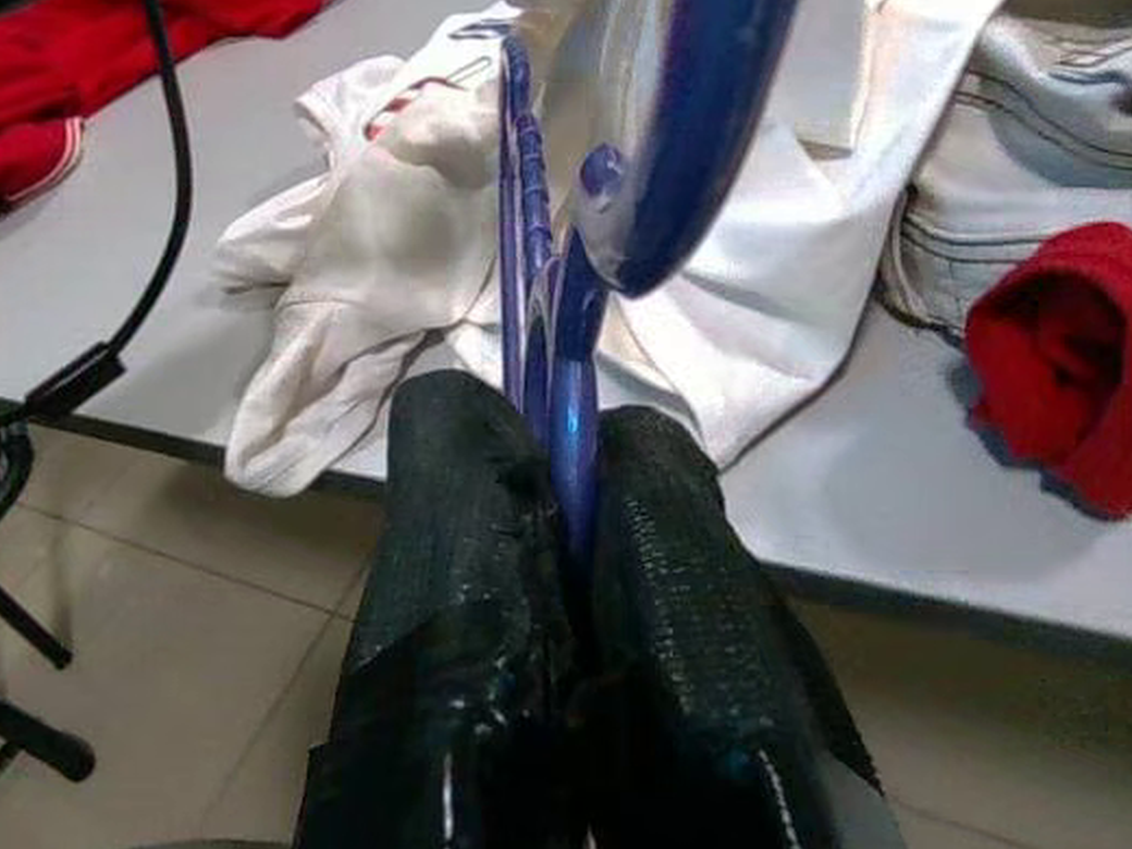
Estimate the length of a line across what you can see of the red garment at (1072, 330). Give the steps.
Physical size ≈ 6.4 cm
Edge pixels: (1072, 231), (1072, 486)
Apparent size = 486 − 231 = 255 px
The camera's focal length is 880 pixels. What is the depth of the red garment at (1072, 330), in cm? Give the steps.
Depth = focal length × physical size ÷ apparent size = 880 × 6.4 ÷ 255 = 22.1 cm
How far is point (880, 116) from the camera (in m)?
0.27
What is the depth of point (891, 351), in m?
0.28
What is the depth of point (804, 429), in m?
0.27
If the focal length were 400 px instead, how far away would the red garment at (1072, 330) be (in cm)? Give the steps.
Depth = focal length × physical size ÷ apparent size = 400 × 6.4 ÷ 255 = 10.0 cm
